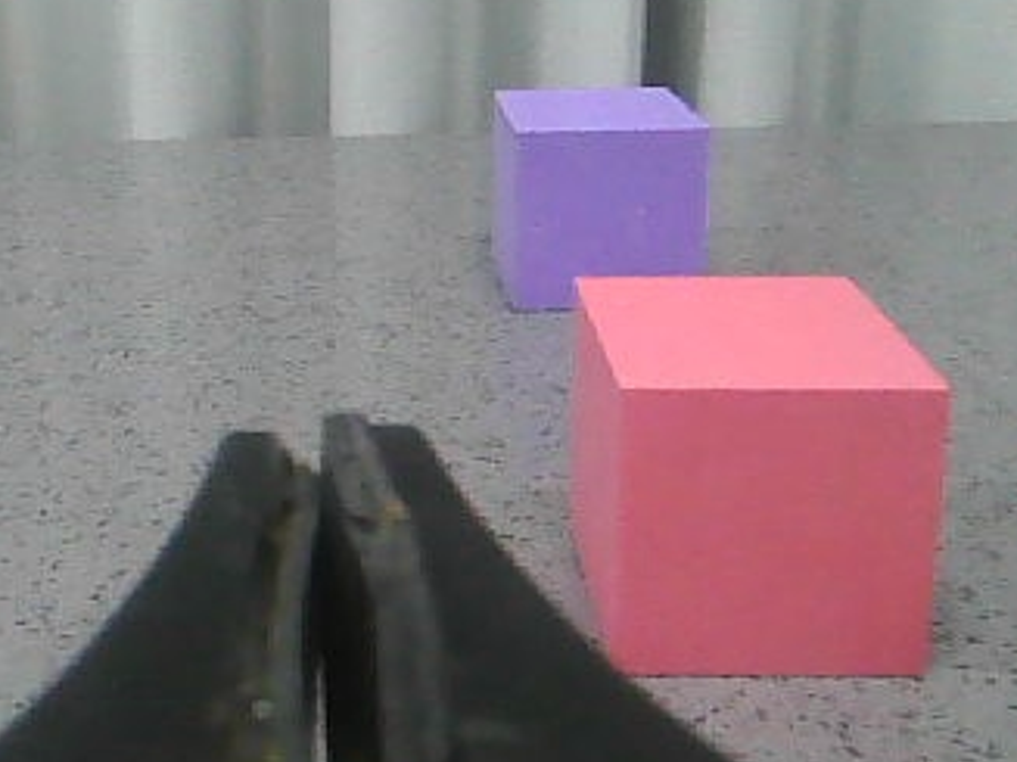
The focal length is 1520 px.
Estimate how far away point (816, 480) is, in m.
0.28
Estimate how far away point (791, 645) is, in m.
0.29
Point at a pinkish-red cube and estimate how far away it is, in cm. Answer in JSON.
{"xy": [754, 474], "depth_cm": 28.5}
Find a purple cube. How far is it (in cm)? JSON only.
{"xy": [598, 194], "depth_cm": 47.9}
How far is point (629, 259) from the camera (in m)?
0.48
